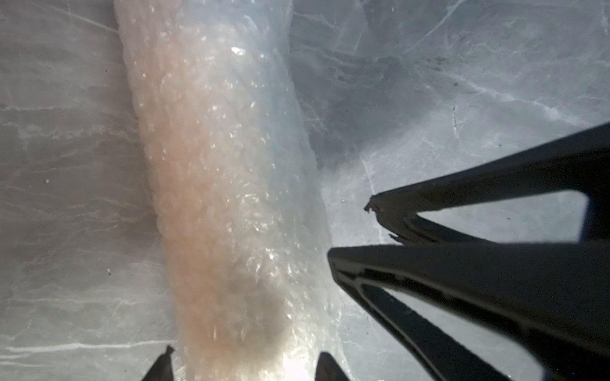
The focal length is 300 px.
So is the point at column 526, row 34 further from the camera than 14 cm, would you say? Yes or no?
Yes
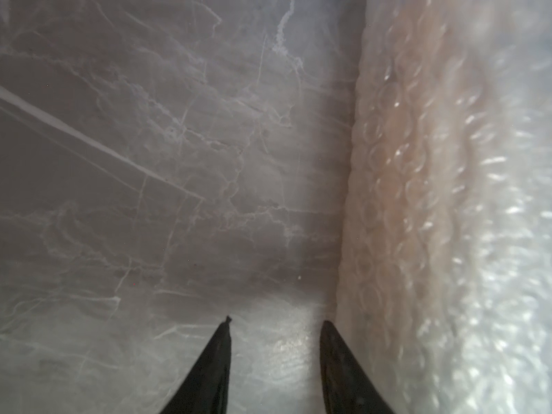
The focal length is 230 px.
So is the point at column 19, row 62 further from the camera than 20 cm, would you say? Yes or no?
No
